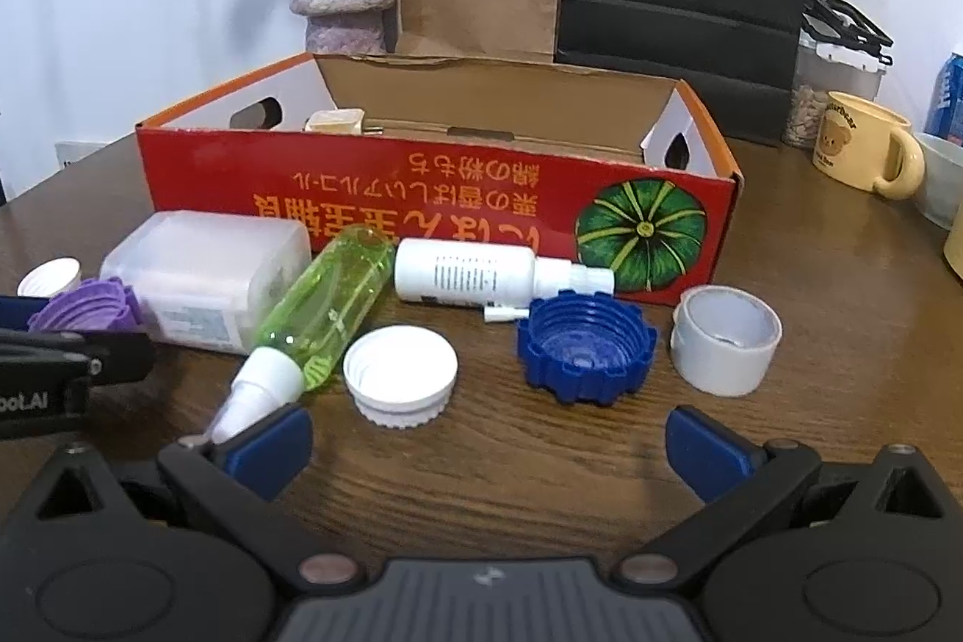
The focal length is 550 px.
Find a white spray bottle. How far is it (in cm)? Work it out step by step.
Pixel: (475, 275)
Edges: (500, 318), (507, 245)
Span in pixels = √((507 − 500)² + (318 − 245)²) = 73 px
Real span ≈ 3.2 cm
Distance from the camera = focal length × real span / span in pixels = 550 × 3.2 / 73 = 24.1 cm
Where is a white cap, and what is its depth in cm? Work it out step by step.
Pixel: (402, 374)
Edges: (343, 376), (457, 376)
Span in pixels = 457 − 343 = 114 px
Real span ≈ 4.1 cm
Distance from the camera = focal length × real span / span in pixels = 550 × 4.1 / 114 = 19.8 cm
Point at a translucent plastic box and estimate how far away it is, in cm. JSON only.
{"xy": [207, 275], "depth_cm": 20.0}
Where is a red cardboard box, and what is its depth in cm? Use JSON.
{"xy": [446, 209], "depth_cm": 25.4}
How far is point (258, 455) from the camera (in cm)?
10.1
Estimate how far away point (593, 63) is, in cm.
54.1
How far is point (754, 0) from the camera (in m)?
0.456
